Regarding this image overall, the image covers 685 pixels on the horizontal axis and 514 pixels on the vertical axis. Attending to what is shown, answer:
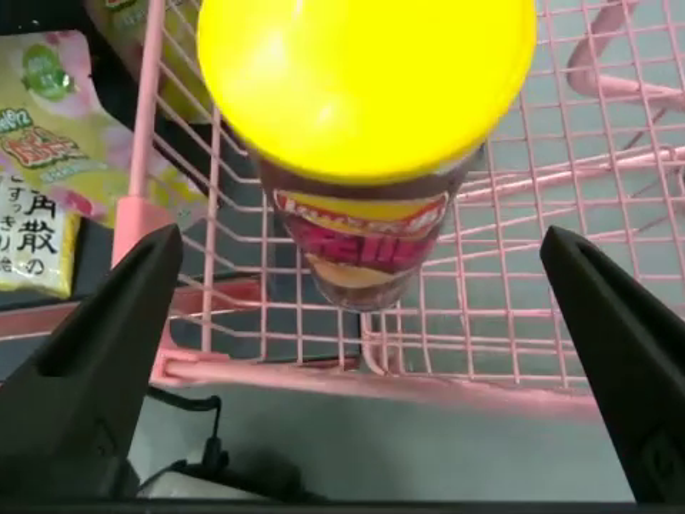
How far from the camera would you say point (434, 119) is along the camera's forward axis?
86 millimetres

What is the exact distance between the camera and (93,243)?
0.468 meters

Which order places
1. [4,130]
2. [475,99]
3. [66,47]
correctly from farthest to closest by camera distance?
[4,130] > [66,47] > [475,99]

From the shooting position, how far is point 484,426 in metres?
0.787

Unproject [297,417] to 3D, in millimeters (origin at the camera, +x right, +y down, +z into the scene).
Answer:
(-84, 300, 869)

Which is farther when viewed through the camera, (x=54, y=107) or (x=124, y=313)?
(x=54, y=107)

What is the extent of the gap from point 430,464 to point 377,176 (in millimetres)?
810

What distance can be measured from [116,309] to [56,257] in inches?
17.26

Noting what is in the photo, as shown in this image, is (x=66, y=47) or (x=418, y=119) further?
(x=66, y=47)

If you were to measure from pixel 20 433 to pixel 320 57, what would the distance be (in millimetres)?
79

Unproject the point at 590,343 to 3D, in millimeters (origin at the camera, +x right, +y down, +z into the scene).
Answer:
(54, 19, 105)

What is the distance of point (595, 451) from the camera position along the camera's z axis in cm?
74.2

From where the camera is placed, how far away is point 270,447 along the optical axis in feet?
2.873

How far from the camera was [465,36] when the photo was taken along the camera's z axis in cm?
8.7

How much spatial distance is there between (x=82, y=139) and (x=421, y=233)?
0.276m

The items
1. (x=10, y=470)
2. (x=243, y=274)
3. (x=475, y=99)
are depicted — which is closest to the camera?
(x=10, y=470)

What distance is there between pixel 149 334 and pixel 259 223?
34.1 cm

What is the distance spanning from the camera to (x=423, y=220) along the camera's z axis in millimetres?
131

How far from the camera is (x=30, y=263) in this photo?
18.07 inches

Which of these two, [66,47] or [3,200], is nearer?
[66,47]

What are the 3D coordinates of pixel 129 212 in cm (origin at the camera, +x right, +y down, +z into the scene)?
(-9.1, -1.9, 19.7)

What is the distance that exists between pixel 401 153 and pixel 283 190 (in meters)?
0.040

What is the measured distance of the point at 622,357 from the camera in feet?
0.304
